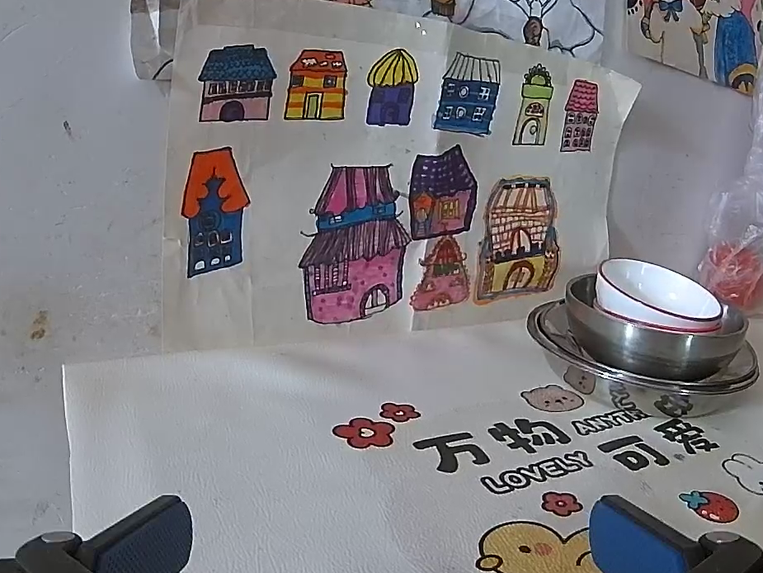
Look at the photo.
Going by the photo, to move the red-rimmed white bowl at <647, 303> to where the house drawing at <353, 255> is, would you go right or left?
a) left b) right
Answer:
a
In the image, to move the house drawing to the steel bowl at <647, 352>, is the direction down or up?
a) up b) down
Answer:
b
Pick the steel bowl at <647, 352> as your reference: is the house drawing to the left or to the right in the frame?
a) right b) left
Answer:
b
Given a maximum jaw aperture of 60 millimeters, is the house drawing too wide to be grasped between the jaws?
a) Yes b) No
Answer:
a
